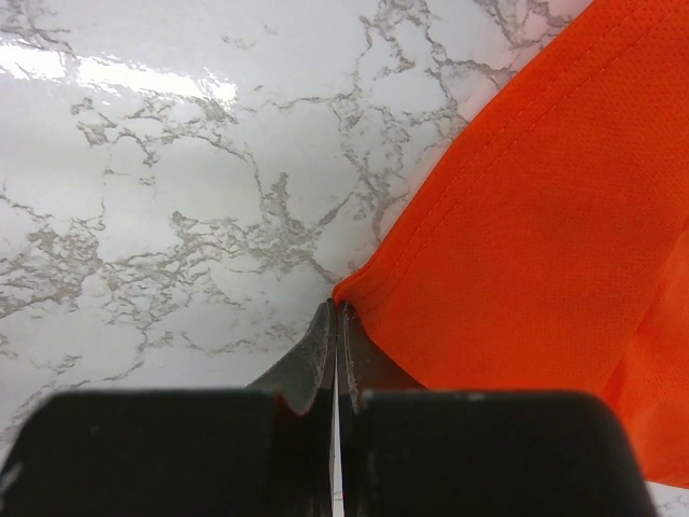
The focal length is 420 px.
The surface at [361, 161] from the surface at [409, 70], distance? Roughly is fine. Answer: Around 1in, point to point.
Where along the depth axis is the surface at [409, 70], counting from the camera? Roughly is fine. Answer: Close to 5in.
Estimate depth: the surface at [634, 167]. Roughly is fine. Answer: 5in, roughly.
